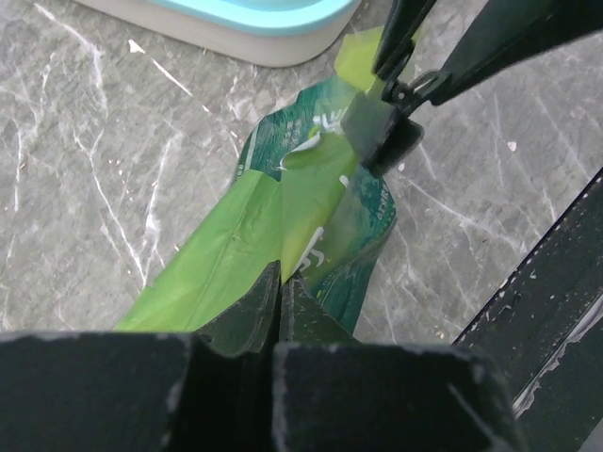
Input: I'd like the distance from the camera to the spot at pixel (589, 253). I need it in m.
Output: about 0.318 meters
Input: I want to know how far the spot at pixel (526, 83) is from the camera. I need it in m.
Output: about 0.354 meters
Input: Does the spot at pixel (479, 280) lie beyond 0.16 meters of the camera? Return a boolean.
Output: true
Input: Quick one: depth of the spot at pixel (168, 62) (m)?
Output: about 0.370 meters
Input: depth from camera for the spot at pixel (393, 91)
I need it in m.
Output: about 0.155 meters
